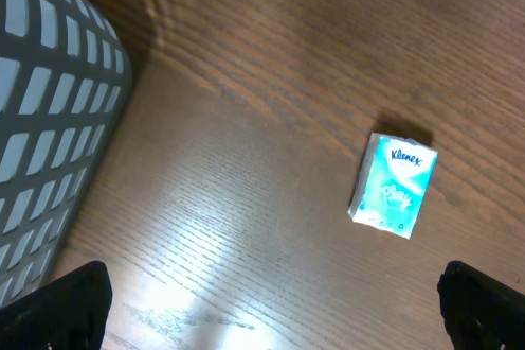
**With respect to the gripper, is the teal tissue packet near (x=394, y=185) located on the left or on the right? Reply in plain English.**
The lateral correction needed for the teal tissue packet near (x=394, y=185) is to the right.

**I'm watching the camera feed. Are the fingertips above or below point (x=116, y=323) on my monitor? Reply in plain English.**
The fingertips appear above point (x=116, y=323) in the photo.

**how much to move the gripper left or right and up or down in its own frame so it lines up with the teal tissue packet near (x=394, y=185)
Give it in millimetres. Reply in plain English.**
Aligning the claw with the teal tissue packet near (x=394, y=185) in the tool frame takes 98 mm right and 67 mm down.

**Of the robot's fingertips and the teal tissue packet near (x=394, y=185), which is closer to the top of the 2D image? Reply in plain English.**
The teal tissue packet near (x=394, y=185) is nearer the top of the 2D image than the robot's fingertips.

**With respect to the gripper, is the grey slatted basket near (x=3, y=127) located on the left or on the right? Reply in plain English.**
The lateral correction needed for the grey slatted basket near (x=3, y=127) is to the left.

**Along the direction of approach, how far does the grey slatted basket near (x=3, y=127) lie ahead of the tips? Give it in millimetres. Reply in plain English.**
The remaining forward travel before the fingers are even with the grey slatted basket near (x=3, y=127) is 71 mm.

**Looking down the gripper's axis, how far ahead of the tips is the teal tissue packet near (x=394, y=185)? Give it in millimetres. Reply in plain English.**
In the pointing direction, the distance still to close between the jaws and the teal tissue packet near (x=394, y=185) is 167 mm.

